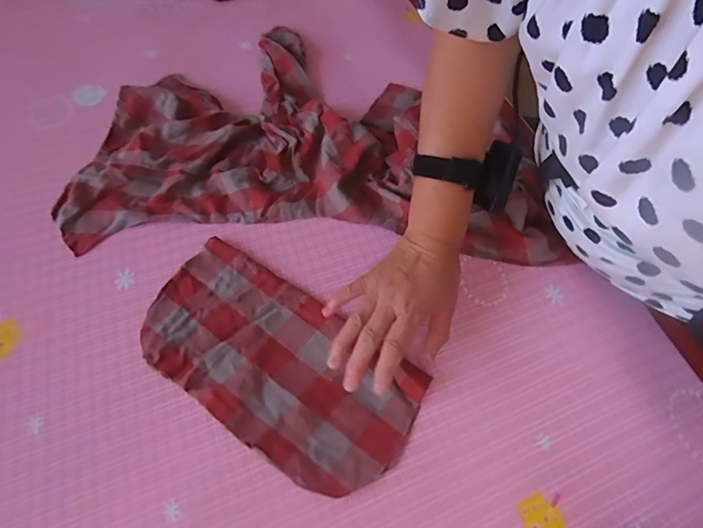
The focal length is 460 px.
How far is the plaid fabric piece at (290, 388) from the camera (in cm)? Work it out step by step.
Edge pixels: (160, 290), (402, 455)
True size ≈ 28.1 cm
Apparent size = √((402 - 160)² + (455 - 290)²) = 293 px
Distance from the camera = focal length × true size / apparent size = 460 × 28.1 / 293 = 44.1 cm
